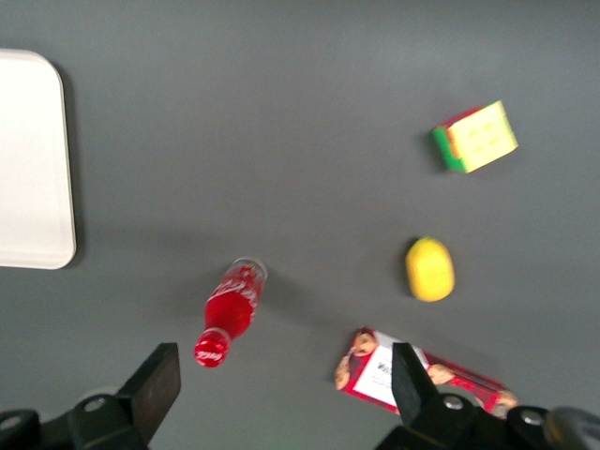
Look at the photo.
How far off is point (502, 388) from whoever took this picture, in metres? approximately 0.523 m
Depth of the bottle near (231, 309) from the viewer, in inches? approximately 14.3 in
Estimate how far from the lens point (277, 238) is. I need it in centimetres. approximately 47.5 cm
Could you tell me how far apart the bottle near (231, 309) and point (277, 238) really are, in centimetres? approximately 13.6 cm
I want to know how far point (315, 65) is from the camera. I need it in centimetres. approximately 42.7 cm
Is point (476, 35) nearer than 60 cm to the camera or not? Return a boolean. true
